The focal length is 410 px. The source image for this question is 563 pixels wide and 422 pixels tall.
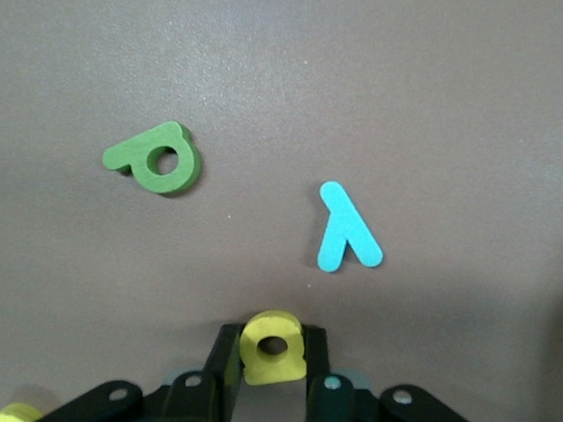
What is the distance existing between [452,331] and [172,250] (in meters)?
0.11

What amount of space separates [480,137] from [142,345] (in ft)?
0.50

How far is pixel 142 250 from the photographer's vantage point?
164 mm

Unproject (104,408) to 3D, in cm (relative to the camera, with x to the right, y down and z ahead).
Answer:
(-4.5, 5.1, 10.8)

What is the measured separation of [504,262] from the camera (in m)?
0.15

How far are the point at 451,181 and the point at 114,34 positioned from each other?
142 mm

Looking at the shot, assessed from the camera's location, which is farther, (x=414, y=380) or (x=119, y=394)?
(x=414, y=380)

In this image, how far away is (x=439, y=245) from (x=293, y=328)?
0.06 metres

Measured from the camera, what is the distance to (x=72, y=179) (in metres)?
0.17

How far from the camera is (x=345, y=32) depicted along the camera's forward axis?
0.15 metres

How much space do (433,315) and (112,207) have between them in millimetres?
131

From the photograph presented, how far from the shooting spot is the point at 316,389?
11.6cm

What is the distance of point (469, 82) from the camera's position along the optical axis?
0.491ft

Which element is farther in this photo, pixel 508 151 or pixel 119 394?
pixel 508 151

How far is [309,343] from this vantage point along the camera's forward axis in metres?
0.14

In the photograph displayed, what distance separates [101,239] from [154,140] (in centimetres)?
4.6

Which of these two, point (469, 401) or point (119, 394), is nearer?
point (119, 394)

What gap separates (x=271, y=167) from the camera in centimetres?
15.8

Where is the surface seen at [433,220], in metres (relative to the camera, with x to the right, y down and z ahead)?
(0.058, 0.004, 0.153)

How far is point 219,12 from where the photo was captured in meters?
0.16

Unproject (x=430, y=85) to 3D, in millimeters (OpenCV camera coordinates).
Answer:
(56, -47, 151)
